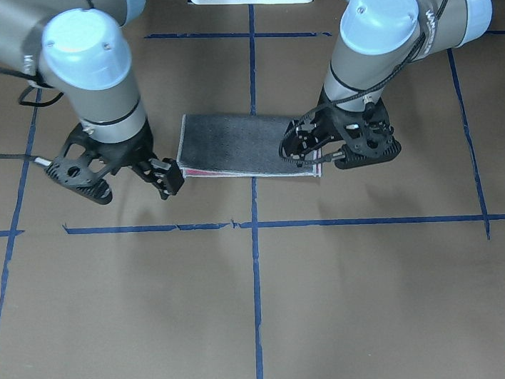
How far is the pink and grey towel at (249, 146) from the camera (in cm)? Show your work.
Actual size ≈ 11.4 cm
Opposite edges: (249, 115), (249, 176)
Size in the image = 176 − 115 = 61 px
Focal length ≈ 490 px
Distance from the camera = focal length × actual size / size in the image = 490 × 11.4 / 61 = 91.6 cm
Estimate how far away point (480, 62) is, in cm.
99.5
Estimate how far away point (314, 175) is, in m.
0.869
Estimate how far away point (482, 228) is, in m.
0.847
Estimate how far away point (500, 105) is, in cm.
95.8
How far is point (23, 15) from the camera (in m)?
0.513
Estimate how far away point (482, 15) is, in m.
0.583
